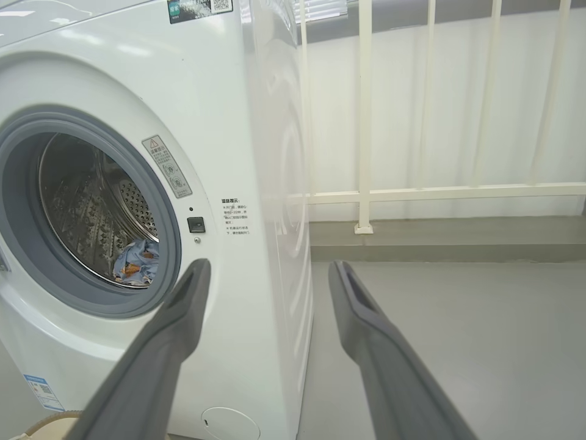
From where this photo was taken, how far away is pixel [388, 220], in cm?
That's 137.8 cm.
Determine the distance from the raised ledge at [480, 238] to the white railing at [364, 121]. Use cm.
Approximately 60.1 cm.
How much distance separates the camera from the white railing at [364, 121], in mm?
About 1179 mm.
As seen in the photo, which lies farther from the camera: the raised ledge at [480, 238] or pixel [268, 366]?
That's the raised ledge at [480, 238].
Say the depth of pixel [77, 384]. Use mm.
Maybe 522 mm.
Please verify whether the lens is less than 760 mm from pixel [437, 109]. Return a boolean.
False
